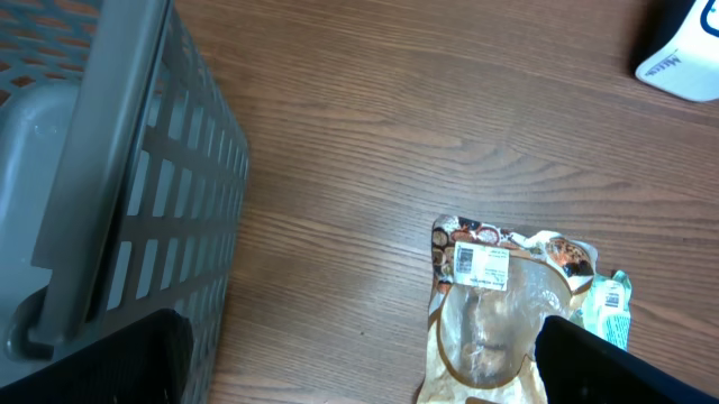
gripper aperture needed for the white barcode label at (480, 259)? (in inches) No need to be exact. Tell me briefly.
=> About 2 inches across.
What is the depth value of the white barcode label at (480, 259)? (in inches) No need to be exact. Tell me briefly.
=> Estimated at 13 inches.
